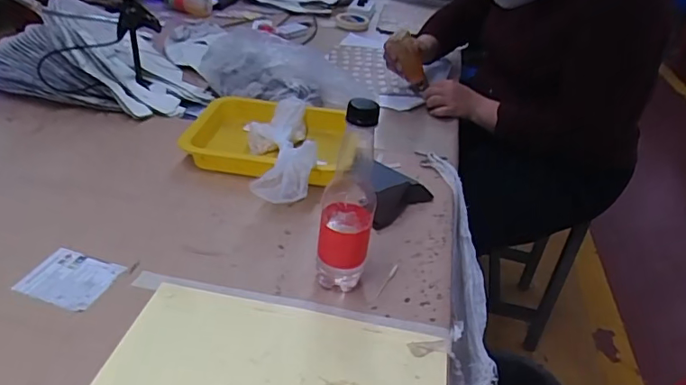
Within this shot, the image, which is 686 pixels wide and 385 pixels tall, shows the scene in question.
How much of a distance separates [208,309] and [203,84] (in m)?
0.601

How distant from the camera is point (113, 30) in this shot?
2.965ft

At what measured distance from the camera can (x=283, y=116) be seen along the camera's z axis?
835 mm

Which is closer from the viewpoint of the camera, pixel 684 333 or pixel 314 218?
pixel 314 218

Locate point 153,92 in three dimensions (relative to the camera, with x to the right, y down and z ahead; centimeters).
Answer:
(-33.6, -17.8, 92.6)

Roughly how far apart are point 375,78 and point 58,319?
2.945 feet

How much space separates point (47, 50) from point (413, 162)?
2.053 ft

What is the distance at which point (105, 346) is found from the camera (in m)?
0.497

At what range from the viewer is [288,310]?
1.790ft

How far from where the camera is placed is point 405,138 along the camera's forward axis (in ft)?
3.184

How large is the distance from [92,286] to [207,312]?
0.130m

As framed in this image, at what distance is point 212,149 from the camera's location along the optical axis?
2.388 ft

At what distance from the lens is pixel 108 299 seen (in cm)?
54.0

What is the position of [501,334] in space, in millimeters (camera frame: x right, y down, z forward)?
(473, 422, 1533)

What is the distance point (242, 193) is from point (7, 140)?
14.05 inches

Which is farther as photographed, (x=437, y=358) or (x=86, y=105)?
(x=86, y=105)

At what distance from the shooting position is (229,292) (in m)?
0.560

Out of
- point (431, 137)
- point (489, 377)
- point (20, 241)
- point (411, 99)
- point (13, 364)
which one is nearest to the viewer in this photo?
point (13, 364)

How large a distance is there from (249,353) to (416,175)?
401mm

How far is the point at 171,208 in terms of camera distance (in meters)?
0.667

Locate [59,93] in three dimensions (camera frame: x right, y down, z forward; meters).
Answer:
(-0.461, -0.161, 0.848)

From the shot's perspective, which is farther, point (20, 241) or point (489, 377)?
point (489, 377)

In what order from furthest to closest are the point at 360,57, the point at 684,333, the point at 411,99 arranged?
the point at 684,333
the point at 360,57
the point at 411,99
